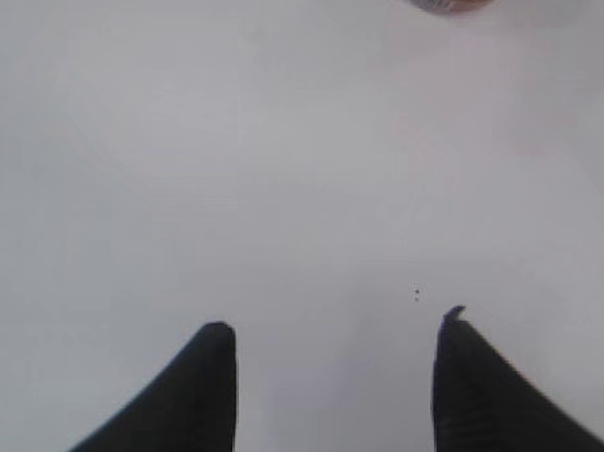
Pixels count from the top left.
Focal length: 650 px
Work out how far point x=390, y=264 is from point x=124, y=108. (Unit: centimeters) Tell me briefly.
The 3D distance between point x=390, y=264 and point x=124, y=108 comes to 14.0 cm.
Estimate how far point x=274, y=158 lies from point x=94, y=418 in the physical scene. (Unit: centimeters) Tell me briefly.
Between point x=94, y=418 and point x=274, y=158, the distance is 14.2 cm.
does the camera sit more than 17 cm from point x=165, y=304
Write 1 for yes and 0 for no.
1
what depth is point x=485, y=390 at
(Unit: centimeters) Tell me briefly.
In this image, the depth of point x=485, y=390 is roughly 9.2 cm.
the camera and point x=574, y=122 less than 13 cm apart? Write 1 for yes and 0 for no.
0
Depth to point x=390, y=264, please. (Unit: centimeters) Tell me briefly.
The distance from the camera to point x=390, y=264 is 30.1 cm.
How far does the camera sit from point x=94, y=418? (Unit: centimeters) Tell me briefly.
Seen from the camera, point x=94, y=418 lies at a depth of 30.3 cm.
